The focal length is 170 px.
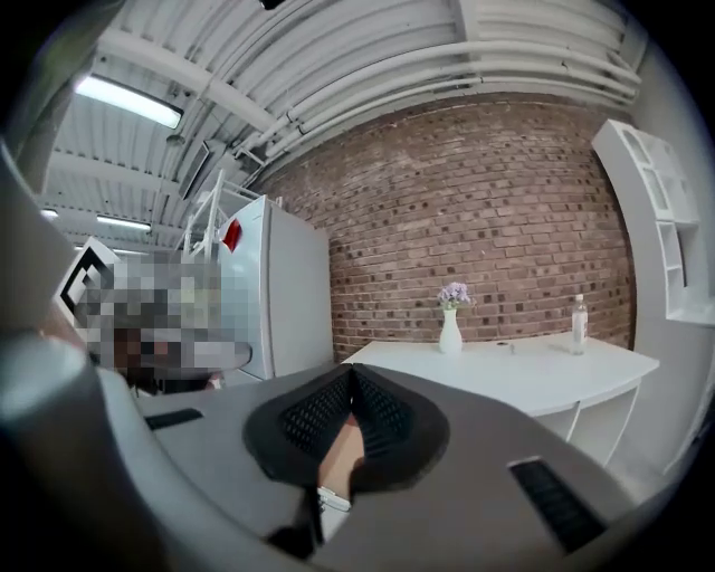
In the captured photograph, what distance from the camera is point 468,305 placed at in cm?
81.0

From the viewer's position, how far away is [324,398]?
0.072 metres

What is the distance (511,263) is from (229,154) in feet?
8.560

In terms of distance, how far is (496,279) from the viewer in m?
0.747

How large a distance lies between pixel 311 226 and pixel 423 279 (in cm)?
75.5

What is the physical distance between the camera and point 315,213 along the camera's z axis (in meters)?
1.336

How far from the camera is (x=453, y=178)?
86.0 cm

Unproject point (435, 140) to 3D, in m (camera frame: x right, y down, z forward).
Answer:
(0.564, -0.995, 0.906)

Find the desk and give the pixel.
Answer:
(525, 370)

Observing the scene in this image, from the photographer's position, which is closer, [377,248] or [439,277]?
[439,277]

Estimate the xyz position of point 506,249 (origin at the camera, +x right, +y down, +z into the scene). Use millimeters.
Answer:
(823, -177, 723)

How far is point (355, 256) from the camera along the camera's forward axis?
1143 mm

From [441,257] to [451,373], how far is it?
2.035 feet

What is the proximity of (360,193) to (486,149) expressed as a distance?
928 mm

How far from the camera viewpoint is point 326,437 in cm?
7.1

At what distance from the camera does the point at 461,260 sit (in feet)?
2.747

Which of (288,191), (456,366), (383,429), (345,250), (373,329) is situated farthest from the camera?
(288,191)

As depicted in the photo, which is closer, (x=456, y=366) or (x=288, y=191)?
(x=456, y=366)
